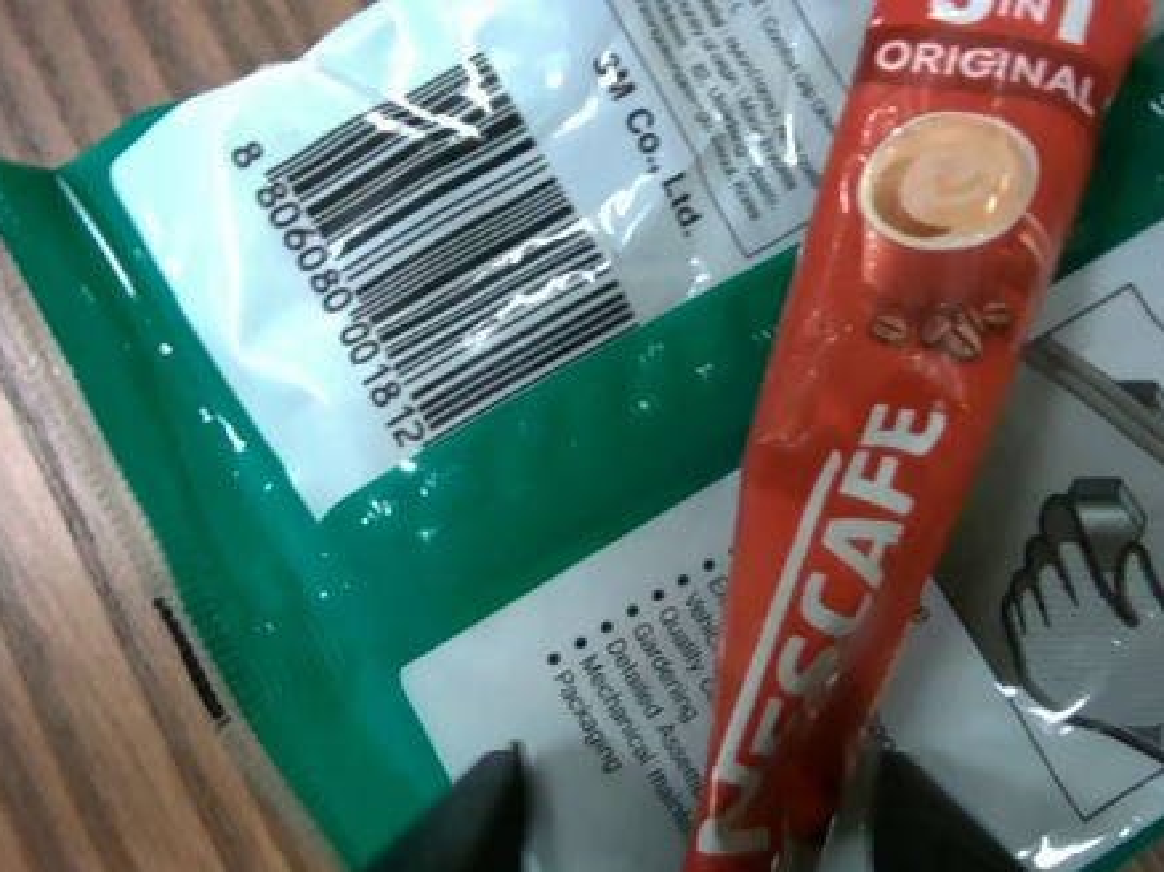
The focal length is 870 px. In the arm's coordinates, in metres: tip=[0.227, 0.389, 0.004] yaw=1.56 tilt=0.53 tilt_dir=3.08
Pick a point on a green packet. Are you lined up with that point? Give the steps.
Green packet: pixel (402, 269)
Going straight down, the gripper lands at: (696, 793)
Error right in the picture: about -0.035 m
Error up in the picture: about 0.059 m
Picture right, in the arm's axes = (cos(yaw), sin(yaw)) = (cos(1.56), sin(1.56)) = (0.011, 1.000)
Picture up, in the arm's axes = (-sin(yaw), cos(yaw)) = (-1.000, 0.011)
Move = error right * picture right + error up * picture up = -0.035 * (0.011, 1.000) + 0.059 * (-1.000, 0.011) = (-0.059, -0.034) m
New position = tip + move = (0.227, 0.389) + (-0.059, -0.034) = (0.168, 0.355) m
Length of the move = sqrt((-0.059)^2 + (-0.034)^2) = 0.068 m
Lined up (within 0.02 m)? 0.068 >= 0.02, so no
